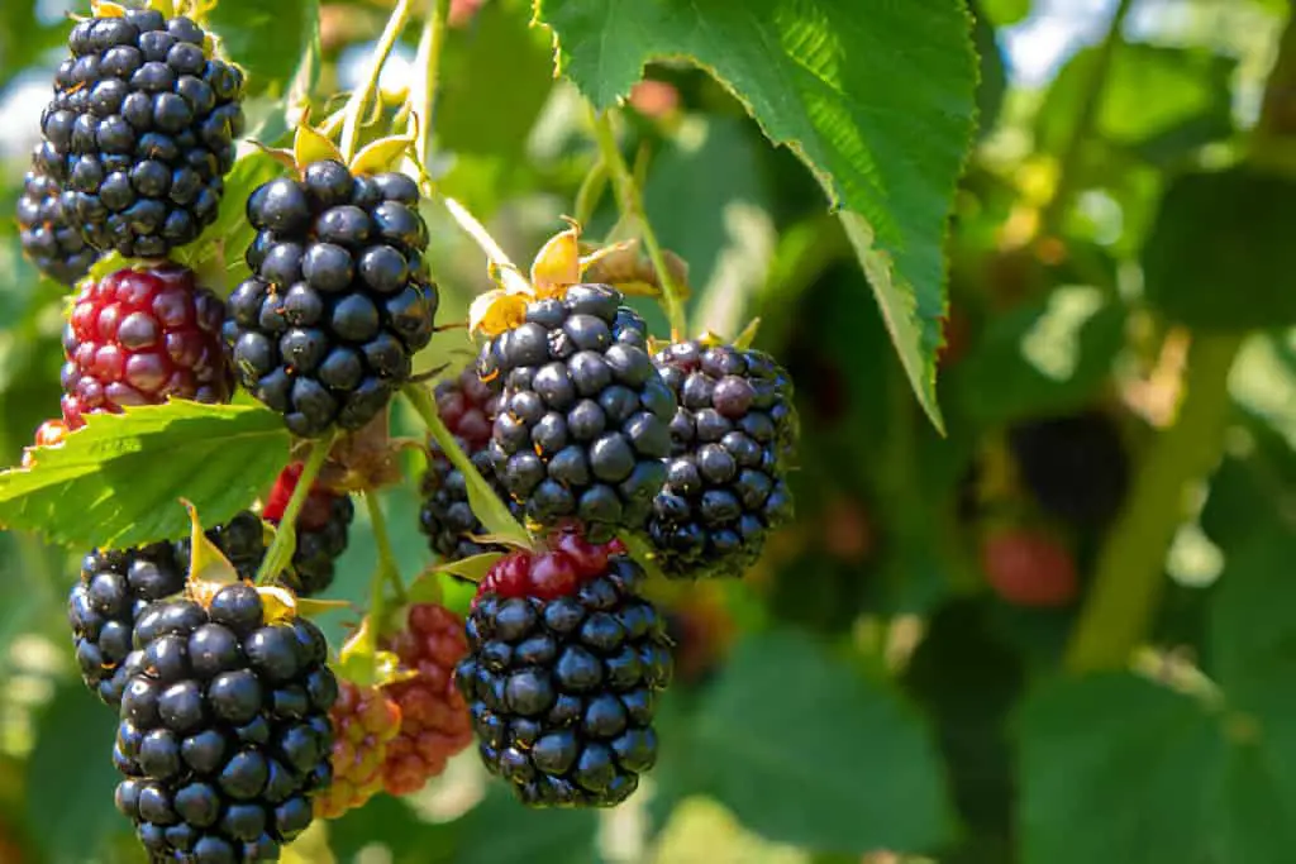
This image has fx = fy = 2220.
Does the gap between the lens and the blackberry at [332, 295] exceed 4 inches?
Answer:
yes
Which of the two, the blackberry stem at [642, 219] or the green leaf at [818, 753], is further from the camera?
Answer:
the green leaf
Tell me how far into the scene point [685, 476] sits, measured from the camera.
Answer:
8.1 inches
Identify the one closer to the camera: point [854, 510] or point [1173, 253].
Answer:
point [1173, 253]
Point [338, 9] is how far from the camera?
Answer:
14.5 inches
